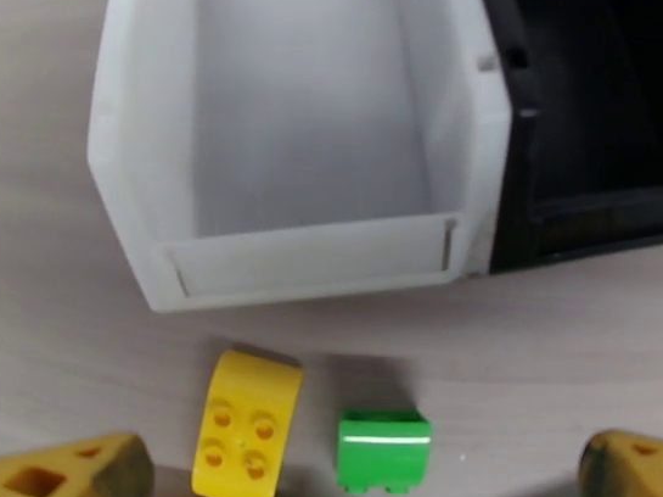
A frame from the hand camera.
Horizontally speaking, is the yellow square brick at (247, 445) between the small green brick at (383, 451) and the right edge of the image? no
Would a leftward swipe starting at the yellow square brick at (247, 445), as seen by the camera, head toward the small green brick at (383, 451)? no
